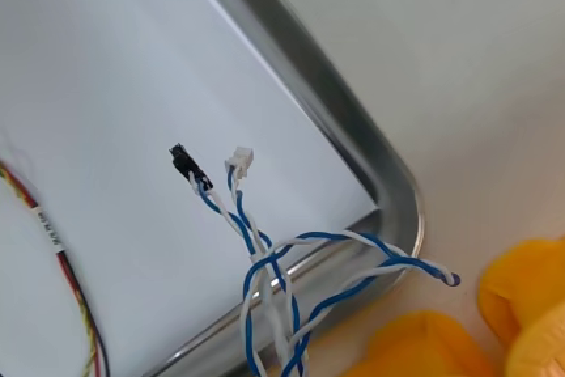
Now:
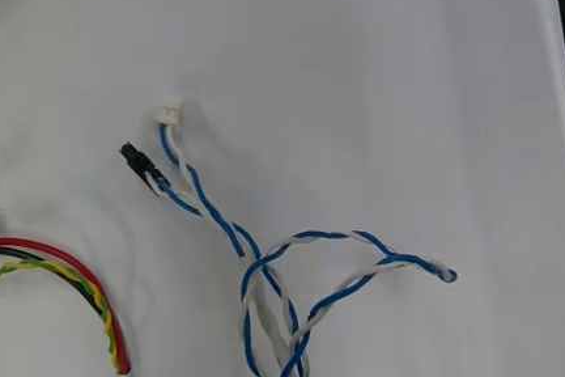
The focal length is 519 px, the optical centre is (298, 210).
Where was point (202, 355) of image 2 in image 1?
[68, 180]
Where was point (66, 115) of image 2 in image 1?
out of view
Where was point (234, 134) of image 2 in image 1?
[20, 46]
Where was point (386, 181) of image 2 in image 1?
[105, 35]
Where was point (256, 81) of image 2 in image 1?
[16, 13]
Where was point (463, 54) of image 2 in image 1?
out of view
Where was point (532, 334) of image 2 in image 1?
[233, 86]
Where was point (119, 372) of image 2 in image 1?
[32, 209]
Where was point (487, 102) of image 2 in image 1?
out of view
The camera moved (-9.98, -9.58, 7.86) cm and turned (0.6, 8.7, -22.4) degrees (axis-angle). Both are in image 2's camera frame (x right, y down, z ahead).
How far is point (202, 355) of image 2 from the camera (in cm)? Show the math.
Same point in image 1: (68, 180)
Lens distortion: small
With the camera's turn undone = (68, 180) rotated by (-0.6, -8.7, 22.4) degrees = (0, 75)
Disparity in y = 75 − 355 = -280 px
Pixels from centre = 75 − 210 = -135 px
Depth = (focal length × move down − pixels from centre × move ahead) / disparity = (519 × (-9.58) − (-135) × 7.86) / (-280) = (-4972.02 − (-1061.1)) / (-280) = -3910.92 / (-280) = 14.0 cm
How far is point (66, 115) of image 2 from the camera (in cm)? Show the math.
Same point in image 1: out of view, so can't triangulate
Depth ≈ 12.3 cm
